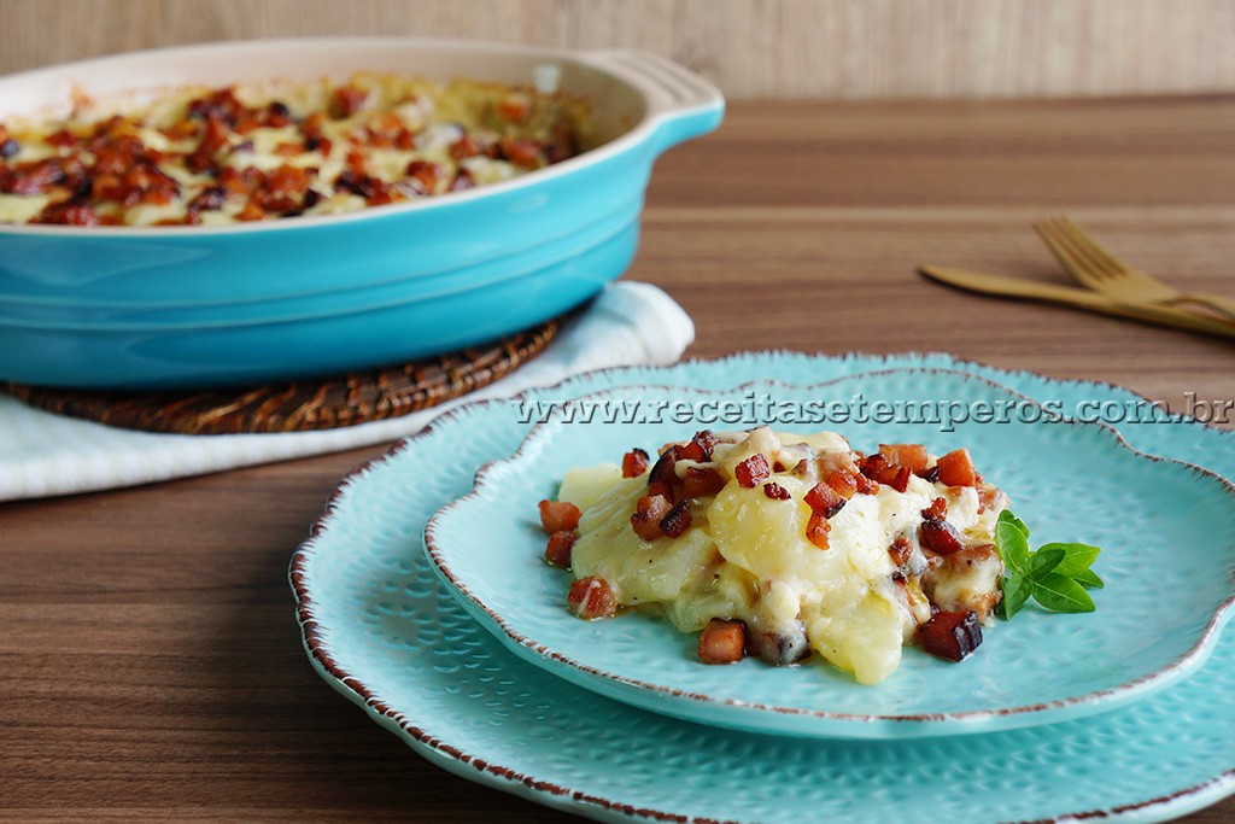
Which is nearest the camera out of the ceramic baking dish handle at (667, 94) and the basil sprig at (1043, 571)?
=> The basil sprig.
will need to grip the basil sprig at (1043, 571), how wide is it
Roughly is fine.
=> 0.03 meters.
